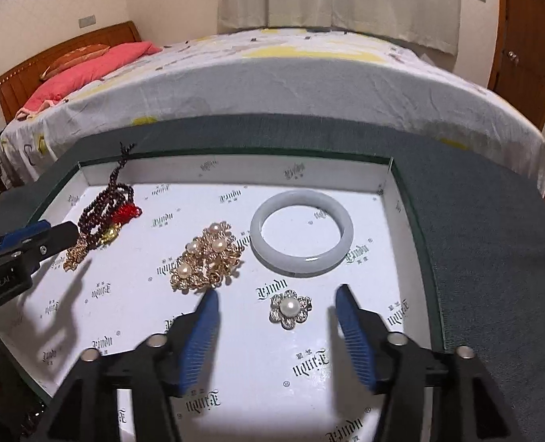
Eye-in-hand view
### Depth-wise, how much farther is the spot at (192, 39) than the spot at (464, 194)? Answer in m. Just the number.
1.25

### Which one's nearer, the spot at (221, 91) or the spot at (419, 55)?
spot at (221, 91)

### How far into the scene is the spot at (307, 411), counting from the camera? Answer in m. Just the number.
0.09

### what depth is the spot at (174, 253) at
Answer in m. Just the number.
0.16

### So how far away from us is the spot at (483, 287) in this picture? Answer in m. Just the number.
0.12

